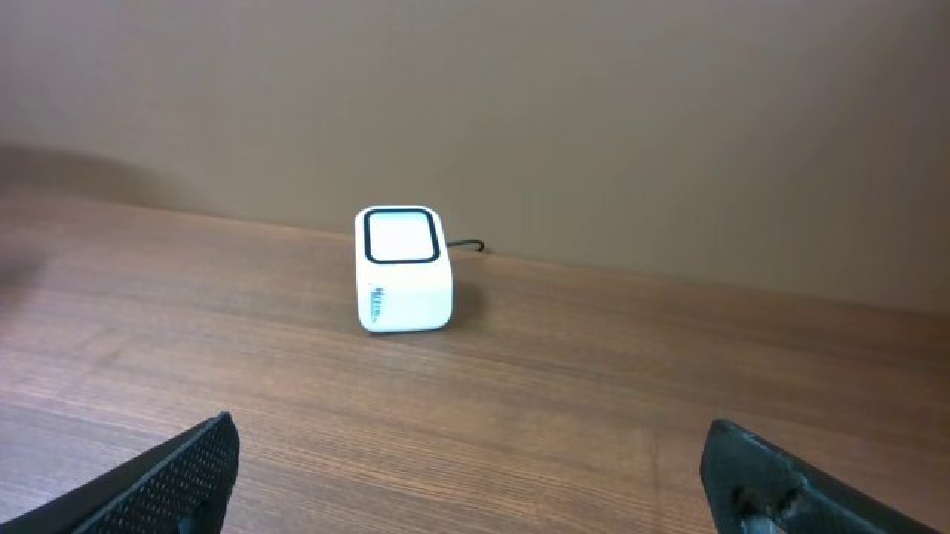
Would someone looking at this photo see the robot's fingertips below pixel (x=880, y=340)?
Yes.
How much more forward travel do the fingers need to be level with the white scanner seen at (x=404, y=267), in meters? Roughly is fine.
0.34m.
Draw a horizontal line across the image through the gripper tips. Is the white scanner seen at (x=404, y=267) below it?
No.
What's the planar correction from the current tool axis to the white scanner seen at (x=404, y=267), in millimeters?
64mm left and 117mm down.
